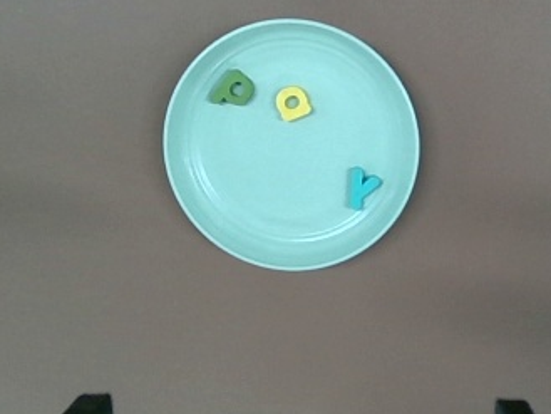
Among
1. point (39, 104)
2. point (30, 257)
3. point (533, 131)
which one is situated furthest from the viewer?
point (30, 257)

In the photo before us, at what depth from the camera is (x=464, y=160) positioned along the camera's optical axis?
512mm

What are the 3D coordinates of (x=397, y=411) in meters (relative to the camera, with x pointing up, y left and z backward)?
(-0.184, -0.111, -0.583)

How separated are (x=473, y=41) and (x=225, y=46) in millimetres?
191

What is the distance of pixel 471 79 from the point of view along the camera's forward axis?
1.618ft

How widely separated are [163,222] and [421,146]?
0.226m

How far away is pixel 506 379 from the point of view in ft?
1.832

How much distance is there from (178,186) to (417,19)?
23.0 cm

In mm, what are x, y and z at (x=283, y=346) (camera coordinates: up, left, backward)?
(-122, -9, -581)

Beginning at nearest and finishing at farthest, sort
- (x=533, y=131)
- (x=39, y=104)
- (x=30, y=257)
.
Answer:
(x=533, y=131), (x=39, y=104), (x=30, y=257)

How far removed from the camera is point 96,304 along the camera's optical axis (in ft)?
1.959

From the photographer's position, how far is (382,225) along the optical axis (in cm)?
51.4

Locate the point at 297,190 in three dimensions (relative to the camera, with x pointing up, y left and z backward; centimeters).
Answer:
(1.4, -1.9, -53.6)

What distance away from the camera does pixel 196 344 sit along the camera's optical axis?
1.948 feet

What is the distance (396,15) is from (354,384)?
32.1cm

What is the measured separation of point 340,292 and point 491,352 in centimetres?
14.3

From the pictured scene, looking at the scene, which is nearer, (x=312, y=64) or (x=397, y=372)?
(x=312, y=64)

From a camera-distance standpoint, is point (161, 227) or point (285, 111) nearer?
point (285, 111)

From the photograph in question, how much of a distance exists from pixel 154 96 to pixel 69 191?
0.113 m

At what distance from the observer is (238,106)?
0.521 m

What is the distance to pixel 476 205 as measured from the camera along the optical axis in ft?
1.707

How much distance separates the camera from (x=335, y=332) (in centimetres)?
57.0

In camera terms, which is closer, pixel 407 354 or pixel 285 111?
pixel 285 111
